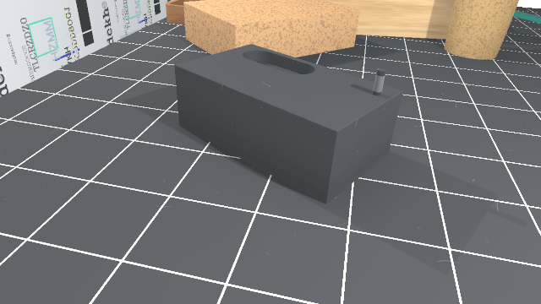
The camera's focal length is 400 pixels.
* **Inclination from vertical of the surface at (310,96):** 90 degrees
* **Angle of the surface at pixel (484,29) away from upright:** 2 degrees
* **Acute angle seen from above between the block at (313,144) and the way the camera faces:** 51 degrees
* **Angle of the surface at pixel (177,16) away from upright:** 0 degrees
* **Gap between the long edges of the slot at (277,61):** 1 inch
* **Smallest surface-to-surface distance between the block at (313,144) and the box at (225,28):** 3 inches
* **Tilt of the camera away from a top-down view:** 59 degrees
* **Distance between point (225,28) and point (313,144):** 10 inches
